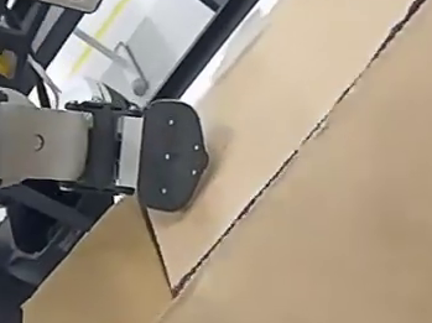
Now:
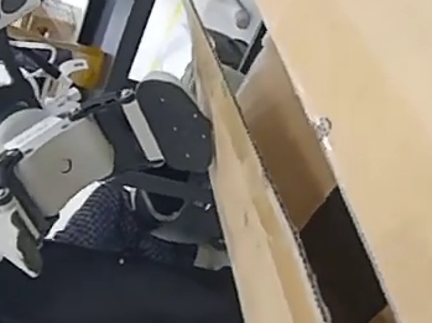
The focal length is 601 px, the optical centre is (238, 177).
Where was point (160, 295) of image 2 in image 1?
out of view
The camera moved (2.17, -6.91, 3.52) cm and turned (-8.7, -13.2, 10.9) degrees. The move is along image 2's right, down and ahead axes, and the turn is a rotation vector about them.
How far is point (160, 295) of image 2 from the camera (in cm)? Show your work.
Same point in image 1: out of view, so can't triangulate
Estimated depth ~ 107.1 cm
